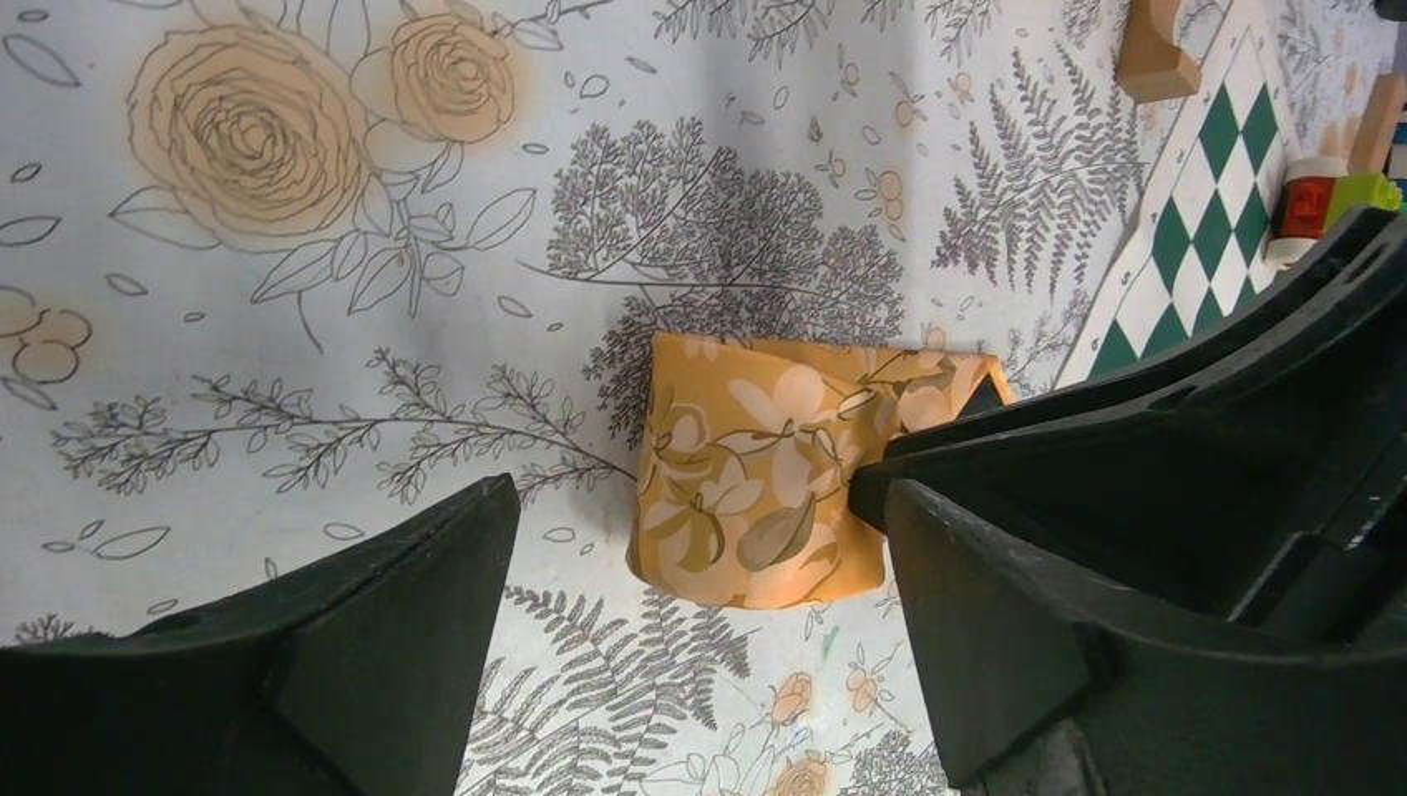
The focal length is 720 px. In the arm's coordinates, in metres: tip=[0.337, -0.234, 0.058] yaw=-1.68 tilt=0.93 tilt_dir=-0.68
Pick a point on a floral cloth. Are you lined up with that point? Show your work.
Floral cloth: pixel (774, 415)
Spot straight below the gripper: (650, 478)
Error right in the picture ≈ 0.023 m
Error up in the picture ≈ 0.015 m
Picture right, in the arm's axes = (cos(yaw), sin(yaw)) = (cos(-1.68), sin(-1.68)) = (-0.109, -0.994)
Picture up, in the arm's axes = (-sin(yaw), cos(yaw)) = (0.994, -0.109)
Move = error right * picture right + error up * picture up = 0.023 * (-0.109, -0.994) + 0.015 * (0.994, -0.109) = (0.012, -0.024) m
Target = tip + move = (0.337, -0.234) + (0.012, -0.024) = (0.349, -0.258) m
Length of the move = sqrt(0.012^2 + (-0.024)^2) = 0.027 m
Lined up (within 0.02 m)? 0.027 >= 0.02, so no
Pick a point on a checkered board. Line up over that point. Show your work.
Checkered board: pixel (1188, 272)
Spot straight below the gripper: (650, 478)
Error right in the picture ≈ 0.344 m
Error up in the picture ≈ 0.059 m
Picture right, in the arm's axes = (cos(yaw), sin(yaw)) = (cos(-1.68), sin(-1.68)) = (-0.109, -0.994)
Picture up, in the arm's axes = (-sin(yaw), cos(yaw)) = (0.994, -0.109)
Move = error right * picture right + error up * picture up = 0.344 * (-0.109, -0.994) + 0.059 * (0.994, -0.109) = (0.021, -0.348) m
Target = tip + move = (0.337, -0.234) + (0.021, -0.348) = (0.358, -0.582) m
Length of the move = sqrt(0.021^2 + (-0.348)^2) = 0.349 m
Lined up already (within 0.02 m)? 0.349 >= 0.02, so no
